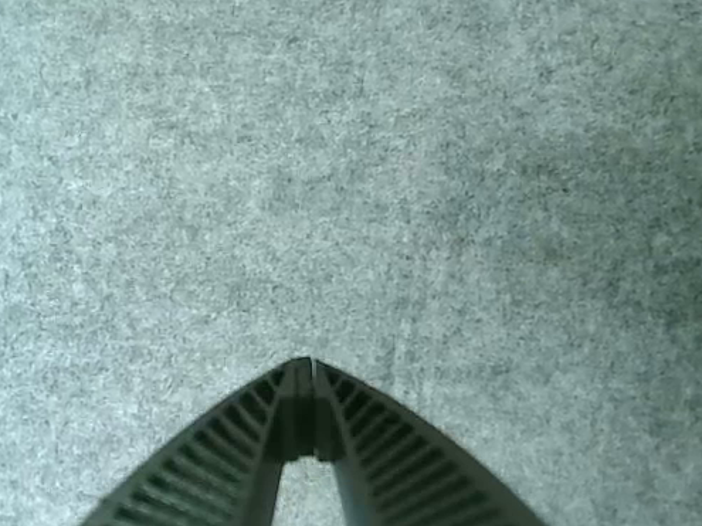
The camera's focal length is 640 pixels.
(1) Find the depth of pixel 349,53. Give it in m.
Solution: Around 0.259 meters.
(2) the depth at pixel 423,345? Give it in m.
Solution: 0.248 meters, roughly.
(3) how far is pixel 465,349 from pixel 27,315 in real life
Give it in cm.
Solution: Estimated: 18.6 centimeters.
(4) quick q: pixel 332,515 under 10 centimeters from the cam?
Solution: no
